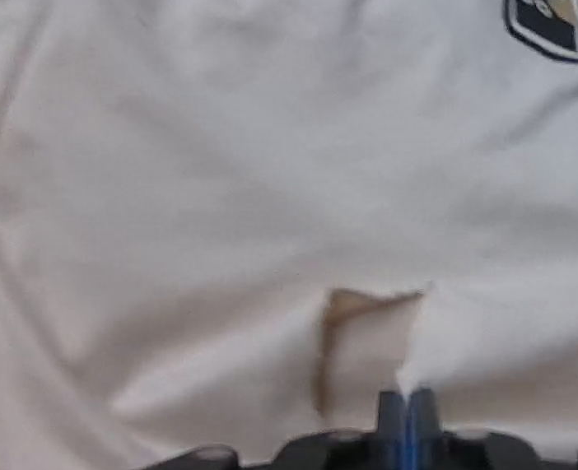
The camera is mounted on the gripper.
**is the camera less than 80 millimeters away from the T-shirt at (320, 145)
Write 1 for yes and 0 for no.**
0

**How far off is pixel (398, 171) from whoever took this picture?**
Pixel (398, 171) lies at roughly 195 millimeters from the camera.

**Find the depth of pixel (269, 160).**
From the lens, pixel (269, 160) is about 187 millimeters away.

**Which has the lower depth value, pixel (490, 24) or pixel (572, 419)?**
Of pixel (490, 24) and pixel (572, 419), nearest the camera position is pixel (572, 419).

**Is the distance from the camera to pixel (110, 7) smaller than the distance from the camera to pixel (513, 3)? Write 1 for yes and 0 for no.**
1

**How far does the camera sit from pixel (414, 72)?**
The distance between the lens and pixel (414, 72) is 212 millimeters.

